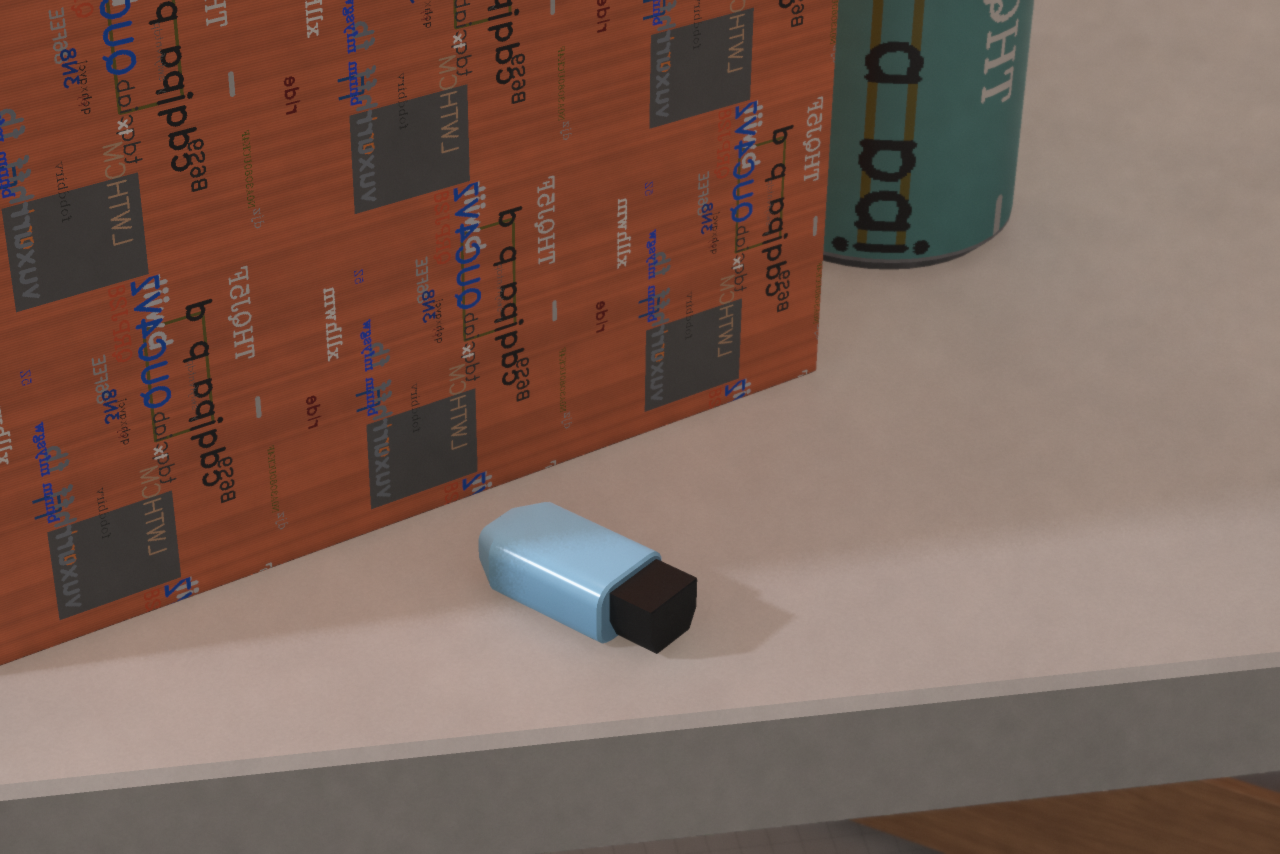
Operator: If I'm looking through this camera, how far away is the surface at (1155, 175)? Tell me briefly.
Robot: The surface at (1155, 175) sits about 25.0 in away.
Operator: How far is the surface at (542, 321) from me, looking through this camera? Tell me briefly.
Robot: 19.6 in or so.
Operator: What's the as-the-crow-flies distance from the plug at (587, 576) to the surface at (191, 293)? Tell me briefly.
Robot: roughly 3.5 in
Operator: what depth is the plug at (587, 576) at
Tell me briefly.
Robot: Its depth is about 18.2 in.
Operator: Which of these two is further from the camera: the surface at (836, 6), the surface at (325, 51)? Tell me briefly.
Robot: The more distant is the surface at (836, 6).
